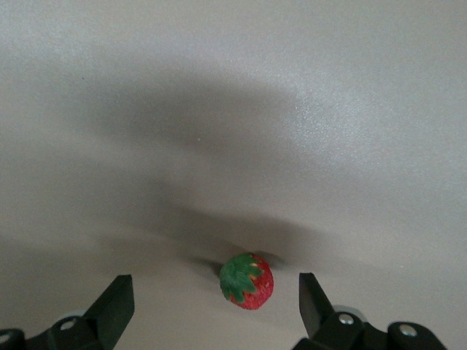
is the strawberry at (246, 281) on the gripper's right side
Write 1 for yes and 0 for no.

1

